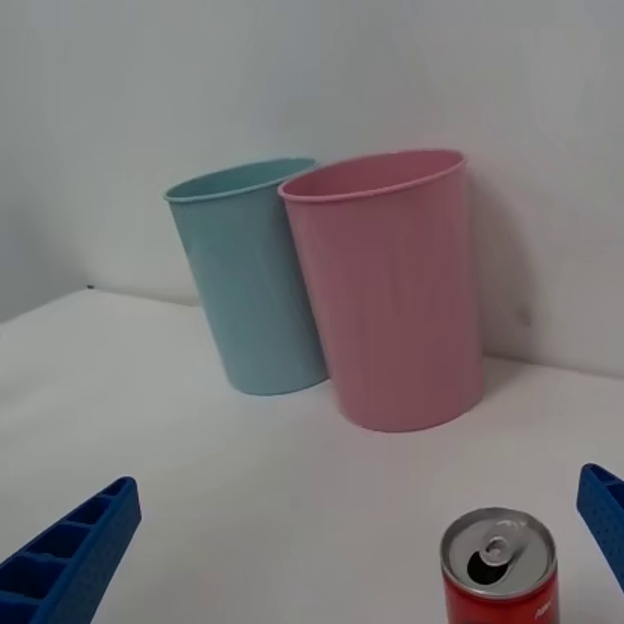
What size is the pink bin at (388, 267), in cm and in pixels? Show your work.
Actual size ≈ 26.5 cm
Edge pixels: (367, 157), (439, 423)
Apparent size = √((439 − 367)² + (423 − 157)²) = 276 px
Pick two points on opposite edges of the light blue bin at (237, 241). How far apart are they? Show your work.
Actual size ≈ 26.3 cm
Edge pixels: (238, 168), (268, 393)
Apparent size = √((268 − 238)² + (393 − 168)²) = 227 px
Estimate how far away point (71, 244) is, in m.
1.11
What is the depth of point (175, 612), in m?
0.39
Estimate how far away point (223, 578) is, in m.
0.42
